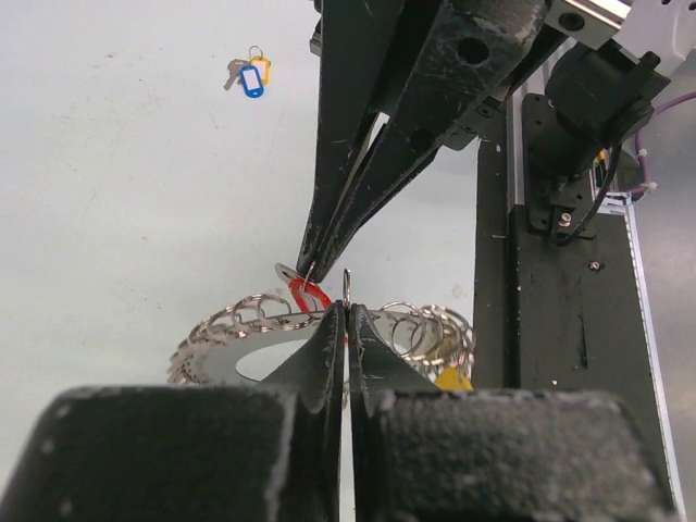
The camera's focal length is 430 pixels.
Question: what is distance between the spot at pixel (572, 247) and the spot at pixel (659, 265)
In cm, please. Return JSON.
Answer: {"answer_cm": 9.0}

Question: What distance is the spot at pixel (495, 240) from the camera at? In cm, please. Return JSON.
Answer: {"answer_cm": 43.7}

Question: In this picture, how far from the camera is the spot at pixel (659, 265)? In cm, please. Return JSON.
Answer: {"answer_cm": 42.4}

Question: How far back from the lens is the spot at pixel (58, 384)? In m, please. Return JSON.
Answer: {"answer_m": 0.351}

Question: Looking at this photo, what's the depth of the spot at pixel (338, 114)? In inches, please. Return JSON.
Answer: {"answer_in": 5.3}

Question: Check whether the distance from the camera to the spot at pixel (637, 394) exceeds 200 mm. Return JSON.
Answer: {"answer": true}

